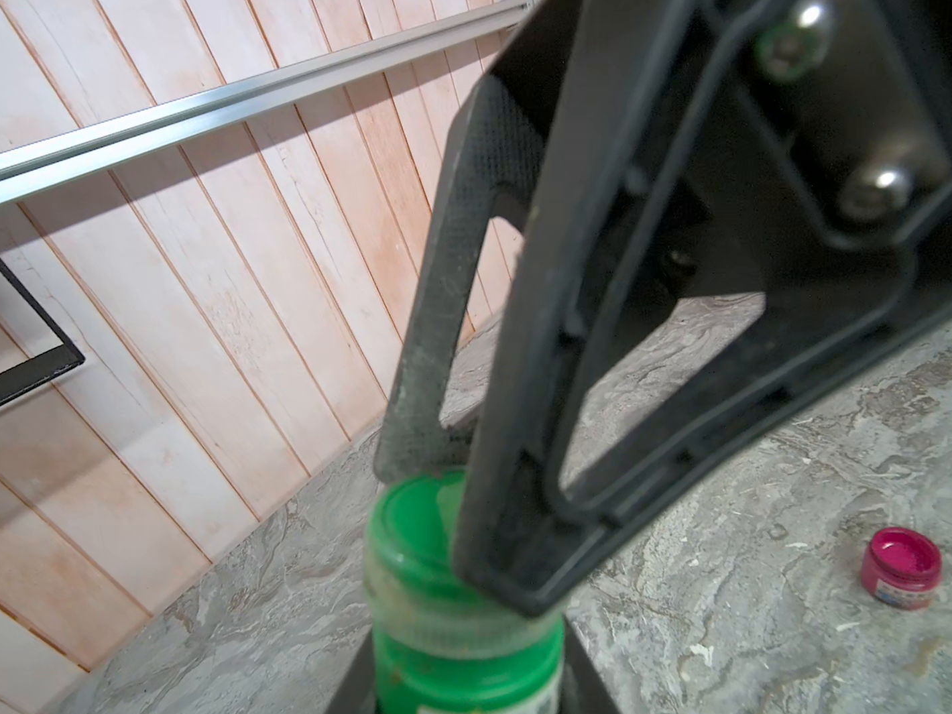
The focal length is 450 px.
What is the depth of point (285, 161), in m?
0.50
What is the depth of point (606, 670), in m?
0.29
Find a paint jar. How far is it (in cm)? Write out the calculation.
Location: (902, 558)
Edge pixels: (888, 603), (915, 531)
Span in the image = √((915 - 888)² + (603 - 531)²) = 77 px
Real span ≈ 4.3 cm
Distance = focal length · real span / span in the image = 450 · 4.3 / 77 = 25.1 cm
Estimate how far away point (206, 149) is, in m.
0.45
